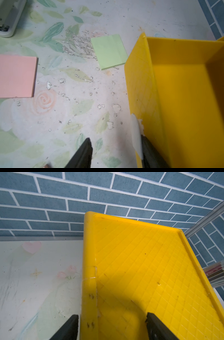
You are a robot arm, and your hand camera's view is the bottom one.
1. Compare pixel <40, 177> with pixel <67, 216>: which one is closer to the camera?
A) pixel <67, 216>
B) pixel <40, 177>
B
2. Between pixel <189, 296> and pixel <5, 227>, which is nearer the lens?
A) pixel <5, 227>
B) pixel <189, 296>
B
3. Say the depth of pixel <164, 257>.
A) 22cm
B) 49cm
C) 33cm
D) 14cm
D
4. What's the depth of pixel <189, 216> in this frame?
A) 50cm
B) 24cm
A
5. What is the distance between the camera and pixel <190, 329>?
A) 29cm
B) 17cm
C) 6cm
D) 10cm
D
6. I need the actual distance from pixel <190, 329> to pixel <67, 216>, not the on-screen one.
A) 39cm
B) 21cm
A
